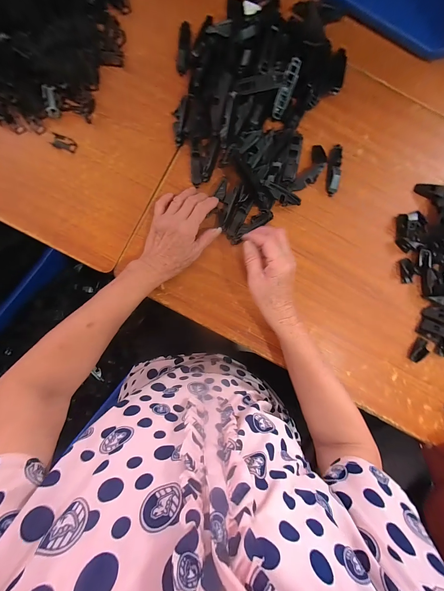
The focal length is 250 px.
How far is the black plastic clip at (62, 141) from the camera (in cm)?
41.2
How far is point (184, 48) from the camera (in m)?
0.400
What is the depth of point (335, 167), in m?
0.403
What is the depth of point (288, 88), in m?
0.383
